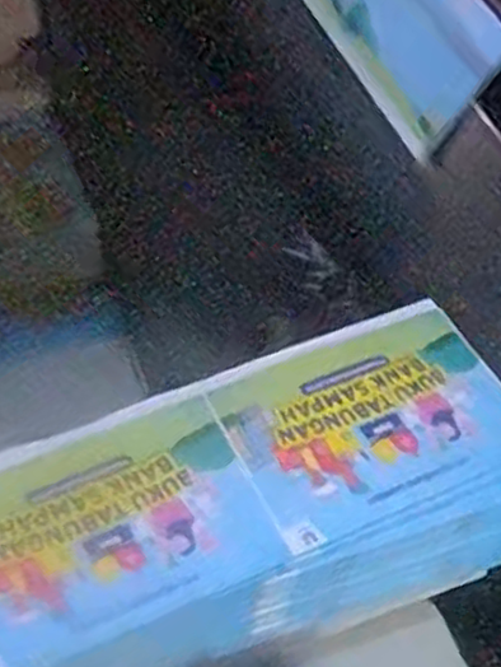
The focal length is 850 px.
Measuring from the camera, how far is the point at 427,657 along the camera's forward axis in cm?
50.1

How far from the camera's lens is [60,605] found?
0.388 m

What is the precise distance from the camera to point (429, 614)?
0.506 meters

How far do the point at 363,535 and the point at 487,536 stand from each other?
0.276ft

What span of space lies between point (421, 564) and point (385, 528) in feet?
0.150

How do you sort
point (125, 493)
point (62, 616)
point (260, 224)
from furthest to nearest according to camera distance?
1. point (260, 224)
2. point (125, 493)
3. point (62, 616)

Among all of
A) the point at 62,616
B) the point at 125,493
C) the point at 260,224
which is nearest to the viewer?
the point at 62,616

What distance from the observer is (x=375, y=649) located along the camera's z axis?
496 mm

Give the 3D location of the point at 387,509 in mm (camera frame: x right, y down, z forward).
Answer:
(69, 89, 419)

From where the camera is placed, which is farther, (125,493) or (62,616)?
(125,493)

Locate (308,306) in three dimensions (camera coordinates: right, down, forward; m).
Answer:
(0.046, -0.021, 0.678)

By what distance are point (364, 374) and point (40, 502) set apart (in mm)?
186

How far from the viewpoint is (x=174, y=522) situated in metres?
0.413

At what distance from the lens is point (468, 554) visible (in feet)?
1.517

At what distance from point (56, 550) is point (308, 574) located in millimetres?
124

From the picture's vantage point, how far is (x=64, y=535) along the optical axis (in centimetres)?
41.1

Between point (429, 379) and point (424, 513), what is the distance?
82 mm

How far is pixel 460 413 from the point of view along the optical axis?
1.499ft

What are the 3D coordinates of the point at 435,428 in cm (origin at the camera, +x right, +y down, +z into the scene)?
(9.9, 5.1, 44.7)

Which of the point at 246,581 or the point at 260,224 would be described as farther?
the point at 260,224

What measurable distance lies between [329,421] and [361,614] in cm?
12.0

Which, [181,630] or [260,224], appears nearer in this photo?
[181,630]

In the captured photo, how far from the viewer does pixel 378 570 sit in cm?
43.1
